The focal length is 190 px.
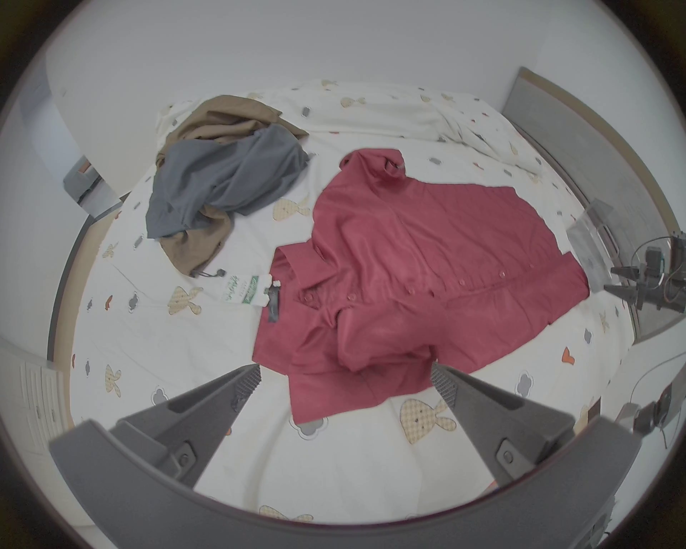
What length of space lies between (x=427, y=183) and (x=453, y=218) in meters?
0.099

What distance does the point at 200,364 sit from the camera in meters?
0.211

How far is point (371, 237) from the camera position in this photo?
27.5 cm

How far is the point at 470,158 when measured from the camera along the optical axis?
0.435 metres

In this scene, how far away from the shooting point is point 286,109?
0.509 meters

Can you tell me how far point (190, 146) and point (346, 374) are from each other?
401mm

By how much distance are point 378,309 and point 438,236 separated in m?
0.186

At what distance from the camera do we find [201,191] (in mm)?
237

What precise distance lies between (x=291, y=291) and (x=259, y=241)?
0.119 meters

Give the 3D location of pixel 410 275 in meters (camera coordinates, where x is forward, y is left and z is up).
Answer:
(0.259, -0.097, 0.000)

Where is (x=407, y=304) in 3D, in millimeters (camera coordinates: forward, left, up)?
(197, -71, -32)

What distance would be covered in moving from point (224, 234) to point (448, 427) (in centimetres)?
46.4

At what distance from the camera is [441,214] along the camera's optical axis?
0.310 meters

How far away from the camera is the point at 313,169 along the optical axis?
379mm

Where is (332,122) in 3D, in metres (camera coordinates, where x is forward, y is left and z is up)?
(0.484, 0.034, 0.485)

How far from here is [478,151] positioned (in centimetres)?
46.1

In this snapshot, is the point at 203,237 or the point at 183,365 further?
the point at 203,237

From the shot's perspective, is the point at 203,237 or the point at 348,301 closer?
the point at 348,301

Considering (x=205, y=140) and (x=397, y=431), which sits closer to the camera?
(x=397, y=431)

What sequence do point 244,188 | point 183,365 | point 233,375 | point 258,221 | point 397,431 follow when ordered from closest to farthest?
1. point 233,375
2. point 397,431
3. point 183,365
4. point 244,188
5. point 258,221

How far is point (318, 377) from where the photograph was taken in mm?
187

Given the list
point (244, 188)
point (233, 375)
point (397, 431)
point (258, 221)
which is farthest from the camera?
point (258, 221)

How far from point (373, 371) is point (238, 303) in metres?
0.208
